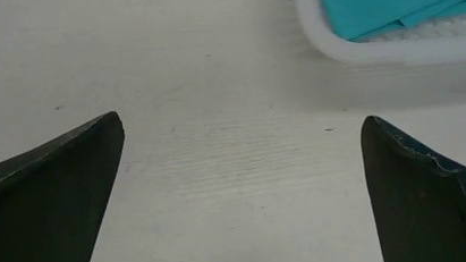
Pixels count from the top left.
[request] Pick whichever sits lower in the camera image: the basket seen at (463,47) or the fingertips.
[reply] The fingertips
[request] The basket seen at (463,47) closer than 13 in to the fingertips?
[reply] Yes
